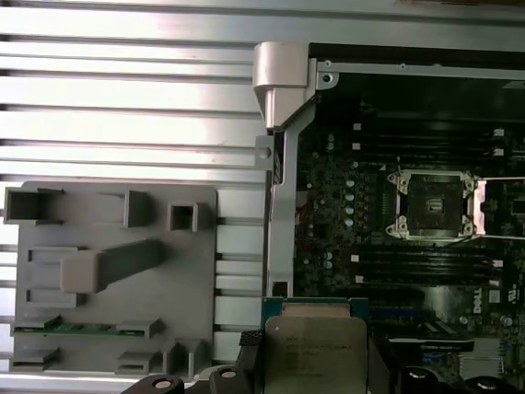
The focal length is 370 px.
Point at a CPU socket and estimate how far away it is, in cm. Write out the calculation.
Position in the image: (435, 199)
Endpoints: (396, 204), (472, 207)
Span in pixels = √((472 - 396)² + (207 - 204)²) = 76 px
Physical span ≈ 8.0 cm
Depth = focal length × physical span / span in pixels = 370 × 8.0 / 76 = 38.9 cm
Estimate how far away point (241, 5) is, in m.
0.42
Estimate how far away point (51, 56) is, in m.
0.41
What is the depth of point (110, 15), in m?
0.41
